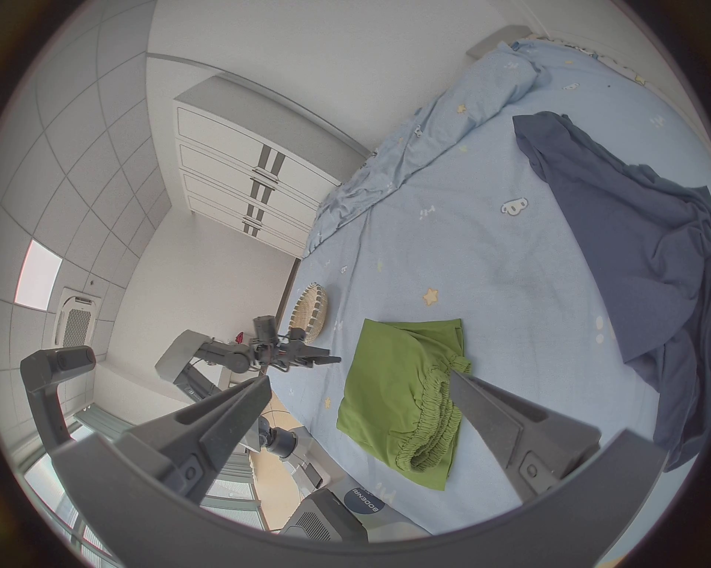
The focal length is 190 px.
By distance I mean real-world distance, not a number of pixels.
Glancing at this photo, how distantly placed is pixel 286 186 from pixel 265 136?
0.469 metres

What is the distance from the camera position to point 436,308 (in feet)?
1.141

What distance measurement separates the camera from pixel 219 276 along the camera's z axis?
305.1 cm

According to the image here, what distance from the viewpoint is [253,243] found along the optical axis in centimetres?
342.4

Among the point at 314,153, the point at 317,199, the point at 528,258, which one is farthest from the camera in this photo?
the point at 317,199

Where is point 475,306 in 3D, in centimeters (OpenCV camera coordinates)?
(20.0, 3.5, 28.3)

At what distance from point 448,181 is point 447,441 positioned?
56.5 centimetres

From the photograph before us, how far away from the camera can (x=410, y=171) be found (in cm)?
59.2

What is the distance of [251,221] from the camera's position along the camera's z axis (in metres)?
2.061

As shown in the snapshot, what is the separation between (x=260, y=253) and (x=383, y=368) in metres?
3.776

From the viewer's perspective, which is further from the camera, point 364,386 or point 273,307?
point 273,307

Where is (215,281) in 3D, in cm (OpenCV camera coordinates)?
(-250.4, -4.8, 299.8)

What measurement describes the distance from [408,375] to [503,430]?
0.275 meters

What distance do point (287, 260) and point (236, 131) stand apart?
2.924 m

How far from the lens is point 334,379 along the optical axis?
1.728 feet

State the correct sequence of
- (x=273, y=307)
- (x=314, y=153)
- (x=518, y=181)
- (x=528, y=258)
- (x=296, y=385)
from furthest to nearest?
(x=273, y=307)
(x=314, y=153)
(x=296, y=385)
(x=518, y=181)
(x=528, y=258)

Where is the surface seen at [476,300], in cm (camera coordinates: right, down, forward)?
(20.3, 2.6, 28.5)

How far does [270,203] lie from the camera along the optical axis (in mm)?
1712

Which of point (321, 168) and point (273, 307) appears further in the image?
point (273, 307)

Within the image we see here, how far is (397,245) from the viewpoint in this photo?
52.9 centimetres

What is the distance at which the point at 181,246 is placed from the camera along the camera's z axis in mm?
2752

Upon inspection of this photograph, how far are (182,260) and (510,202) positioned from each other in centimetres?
420.1

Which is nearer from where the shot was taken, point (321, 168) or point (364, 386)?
point (364, 386)
